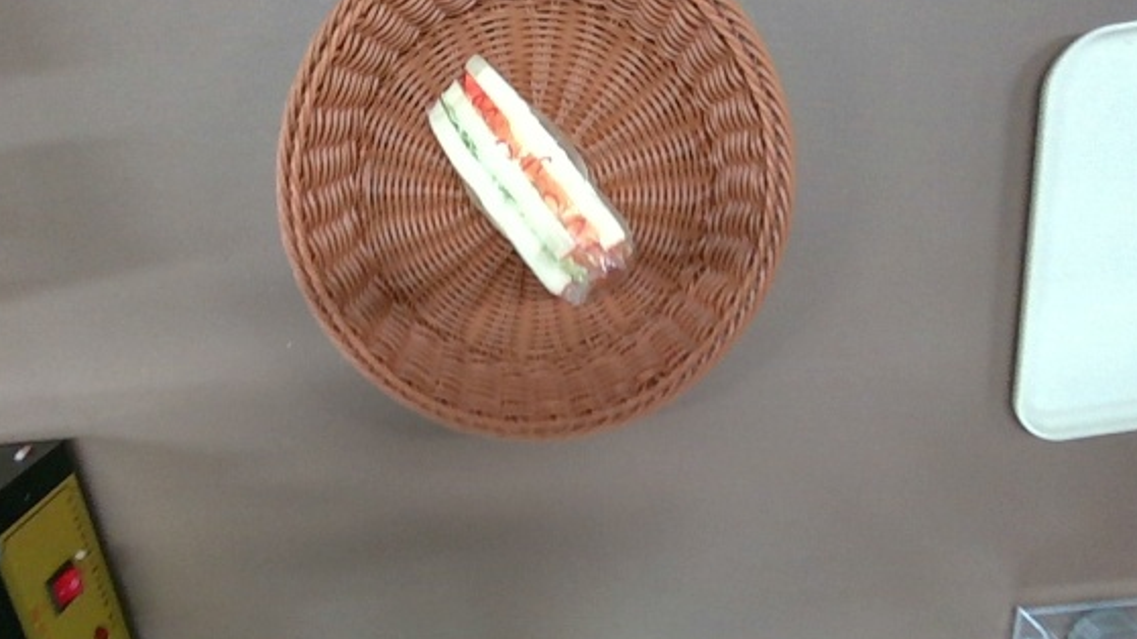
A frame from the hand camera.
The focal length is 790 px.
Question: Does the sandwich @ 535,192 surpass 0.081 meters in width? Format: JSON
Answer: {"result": false}

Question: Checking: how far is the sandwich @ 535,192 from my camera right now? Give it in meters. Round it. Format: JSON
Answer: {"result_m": 0.40}

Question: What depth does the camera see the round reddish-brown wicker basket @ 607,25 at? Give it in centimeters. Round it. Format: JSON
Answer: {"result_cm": 45}

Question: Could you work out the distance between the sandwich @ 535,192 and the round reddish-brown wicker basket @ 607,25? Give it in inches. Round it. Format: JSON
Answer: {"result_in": 5}

